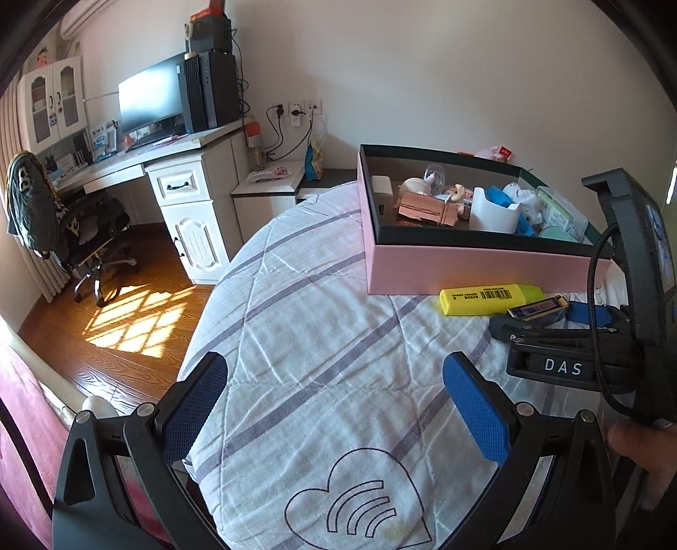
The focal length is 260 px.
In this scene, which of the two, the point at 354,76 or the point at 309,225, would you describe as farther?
the point at 354,76

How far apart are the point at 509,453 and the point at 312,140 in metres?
1.275

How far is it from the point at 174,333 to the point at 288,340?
1.119 m

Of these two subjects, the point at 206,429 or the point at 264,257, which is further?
the point at 264,257

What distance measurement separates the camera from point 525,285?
0.599ft

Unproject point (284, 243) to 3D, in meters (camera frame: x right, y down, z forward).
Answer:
(-0.046, -0.034, 0.243)

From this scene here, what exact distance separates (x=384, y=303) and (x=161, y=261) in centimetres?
166.2

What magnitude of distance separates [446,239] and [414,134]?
1.277 meters

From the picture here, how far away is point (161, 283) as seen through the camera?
1.253 m

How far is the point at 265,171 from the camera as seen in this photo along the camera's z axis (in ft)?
3.908

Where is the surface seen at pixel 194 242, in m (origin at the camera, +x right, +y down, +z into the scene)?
(-0.633, -0.166, 1.061)

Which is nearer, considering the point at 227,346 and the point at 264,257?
the point at 227,346

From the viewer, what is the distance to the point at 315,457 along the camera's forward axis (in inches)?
4.26

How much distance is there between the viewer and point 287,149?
1243 mm

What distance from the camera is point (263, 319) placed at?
0.574ft

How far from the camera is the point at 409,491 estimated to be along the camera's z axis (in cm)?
9.1

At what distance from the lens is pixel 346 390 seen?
0.138 m
